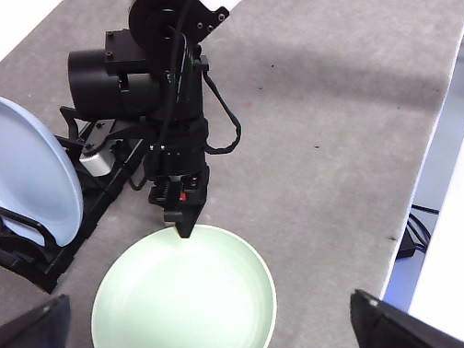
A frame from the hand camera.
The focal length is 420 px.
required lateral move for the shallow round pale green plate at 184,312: left
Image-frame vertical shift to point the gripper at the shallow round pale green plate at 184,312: down
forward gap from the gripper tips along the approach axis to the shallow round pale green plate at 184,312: 282 mm
